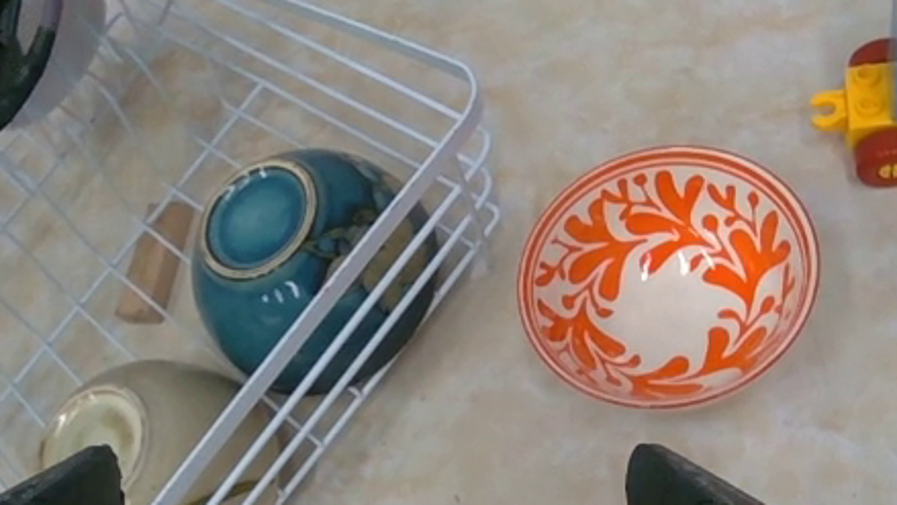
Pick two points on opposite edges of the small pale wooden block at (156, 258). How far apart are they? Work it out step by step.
Actual size ~ 8.1 cm
Opposite edges: (136, 323), (175, 200)
Apparent size = sqrt((175 - 136)**2 + (323 - 200)**2) = 129 px
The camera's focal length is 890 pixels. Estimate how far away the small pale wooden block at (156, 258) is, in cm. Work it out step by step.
Distance = focal length * actual size / apparent size = 890 * 8.1 / 129 = 55.9 cm
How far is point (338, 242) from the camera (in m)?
0.39
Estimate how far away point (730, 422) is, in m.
0.37
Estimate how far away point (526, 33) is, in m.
0.50
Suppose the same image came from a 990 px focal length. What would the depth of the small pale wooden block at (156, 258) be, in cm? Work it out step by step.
Distance = focal length * actual size / apparent size = 990 * 8.1 / 129 = 62.2 cm
